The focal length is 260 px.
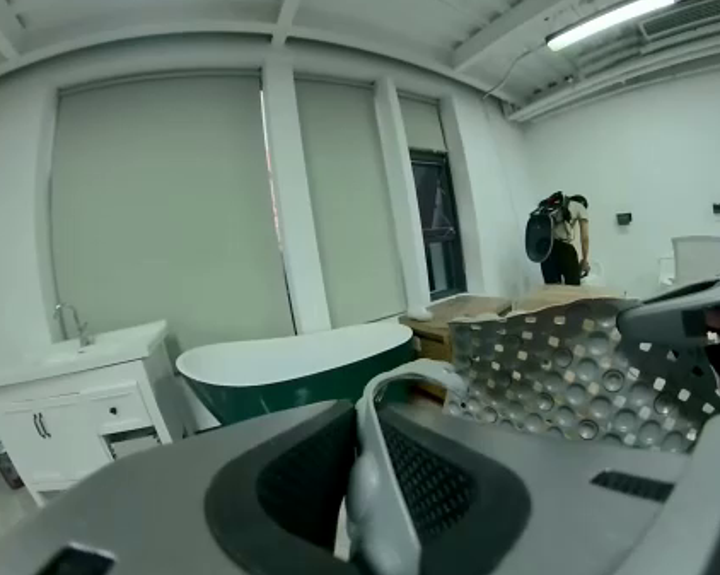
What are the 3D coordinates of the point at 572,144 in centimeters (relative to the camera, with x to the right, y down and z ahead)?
(277.8, -184.1, 251.3)

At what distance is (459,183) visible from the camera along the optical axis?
2.549 meters

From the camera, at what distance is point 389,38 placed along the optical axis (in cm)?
171.5

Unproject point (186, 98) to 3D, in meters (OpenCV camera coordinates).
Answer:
(-1.255, -1.357, 1.382)

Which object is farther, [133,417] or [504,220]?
[504,220]

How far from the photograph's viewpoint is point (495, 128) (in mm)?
2698

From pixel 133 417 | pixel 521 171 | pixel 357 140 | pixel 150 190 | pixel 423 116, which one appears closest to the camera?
pixel 133 417

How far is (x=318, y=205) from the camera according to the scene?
75.22 inches

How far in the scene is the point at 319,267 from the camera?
1.799 meters

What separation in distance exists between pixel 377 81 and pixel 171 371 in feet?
9.450

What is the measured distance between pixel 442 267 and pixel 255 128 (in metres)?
2.210

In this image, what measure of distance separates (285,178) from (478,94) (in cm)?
272.7

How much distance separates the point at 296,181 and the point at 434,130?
1.781m

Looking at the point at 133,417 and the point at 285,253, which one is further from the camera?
the point at 285,253

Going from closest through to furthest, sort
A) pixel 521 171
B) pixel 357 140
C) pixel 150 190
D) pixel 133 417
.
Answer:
1. pixel 133 417
2. pixel 150 190
3. pixel 357 140
4. pixel 521 171

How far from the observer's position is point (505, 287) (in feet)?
8.999

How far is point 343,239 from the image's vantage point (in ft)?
6.652

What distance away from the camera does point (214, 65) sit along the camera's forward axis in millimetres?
1393

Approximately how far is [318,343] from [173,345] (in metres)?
0.981

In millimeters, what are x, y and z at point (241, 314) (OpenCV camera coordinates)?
(-826, 196, 1706)

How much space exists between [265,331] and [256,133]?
4.825ft

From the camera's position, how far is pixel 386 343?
56.83 inches
